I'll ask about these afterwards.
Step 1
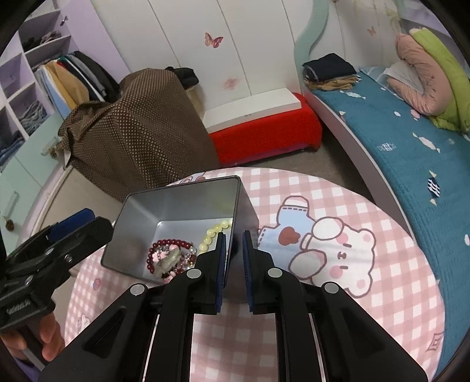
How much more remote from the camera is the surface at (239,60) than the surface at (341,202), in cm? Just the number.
81.6
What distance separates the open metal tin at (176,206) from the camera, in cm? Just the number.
20.2
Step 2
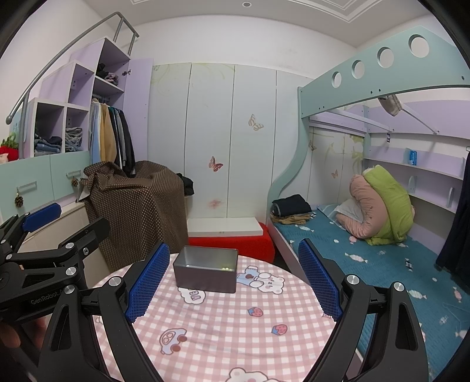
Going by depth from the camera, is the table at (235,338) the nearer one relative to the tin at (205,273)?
Yes.
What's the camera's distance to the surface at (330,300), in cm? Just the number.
6.9
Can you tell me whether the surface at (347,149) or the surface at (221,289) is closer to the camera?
surface at (221,289)
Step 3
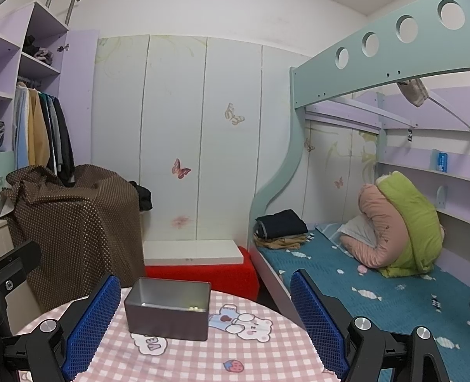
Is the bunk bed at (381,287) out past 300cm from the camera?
No.
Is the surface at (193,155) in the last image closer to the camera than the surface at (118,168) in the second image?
No.
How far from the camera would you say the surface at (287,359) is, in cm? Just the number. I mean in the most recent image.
31.7
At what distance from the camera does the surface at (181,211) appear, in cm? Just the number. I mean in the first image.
21.0
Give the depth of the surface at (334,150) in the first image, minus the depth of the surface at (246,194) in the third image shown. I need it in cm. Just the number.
-58.2
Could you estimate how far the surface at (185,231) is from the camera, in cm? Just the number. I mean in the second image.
130.6
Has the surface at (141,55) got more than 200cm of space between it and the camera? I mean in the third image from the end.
No.
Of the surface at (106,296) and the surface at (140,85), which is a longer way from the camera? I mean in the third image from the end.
surface at (140,85)
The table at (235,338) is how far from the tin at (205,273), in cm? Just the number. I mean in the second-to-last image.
15.7
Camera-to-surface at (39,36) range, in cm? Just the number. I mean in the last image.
101.6
